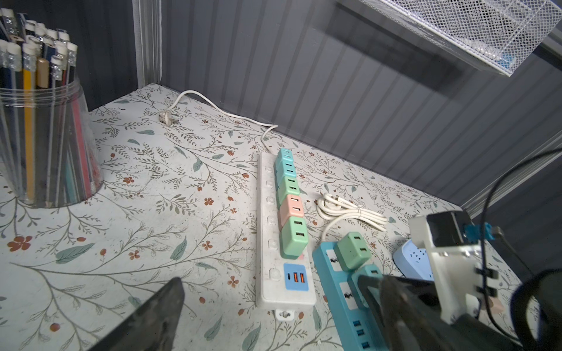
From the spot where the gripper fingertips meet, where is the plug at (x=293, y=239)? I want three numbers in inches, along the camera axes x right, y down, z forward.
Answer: (0.7, 1.1, 6.6)
